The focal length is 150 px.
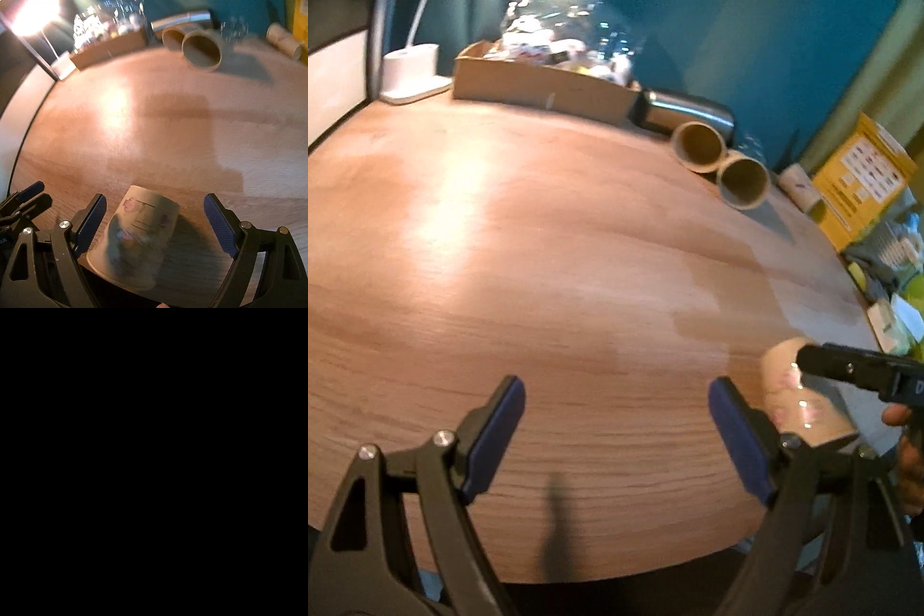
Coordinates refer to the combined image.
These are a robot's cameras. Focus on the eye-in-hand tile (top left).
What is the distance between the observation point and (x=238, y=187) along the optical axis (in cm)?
14.7

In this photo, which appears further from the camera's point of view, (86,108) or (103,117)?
(86,108)

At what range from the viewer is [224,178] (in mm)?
157

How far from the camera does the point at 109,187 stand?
0.20 m

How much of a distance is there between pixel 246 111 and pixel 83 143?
0.28 meters

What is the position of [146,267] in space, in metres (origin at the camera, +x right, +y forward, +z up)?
(-0.007, 0.097, -0.098)

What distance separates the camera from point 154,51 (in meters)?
0.29

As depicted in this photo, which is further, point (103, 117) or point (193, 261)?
point (103, 117)

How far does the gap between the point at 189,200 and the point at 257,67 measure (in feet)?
0.90

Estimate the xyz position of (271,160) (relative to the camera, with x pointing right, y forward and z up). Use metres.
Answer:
(0.149, 0.141, -0.008)

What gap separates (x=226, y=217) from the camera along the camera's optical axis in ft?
0.25

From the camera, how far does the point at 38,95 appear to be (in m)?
0.39

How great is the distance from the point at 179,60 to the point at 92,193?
296 millimetres

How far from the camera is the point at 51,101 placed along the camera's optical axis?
0.38m

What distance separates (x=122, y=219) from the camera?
118 millimetres

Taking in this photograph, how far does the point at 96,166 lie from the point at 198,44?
27.4 centimetres

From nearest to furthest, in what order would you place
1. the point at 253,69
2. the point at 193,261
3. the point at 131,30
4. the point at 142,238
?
the point at 142,238 < the point at 193,261 < the point at 253,69 < the point at 131,30
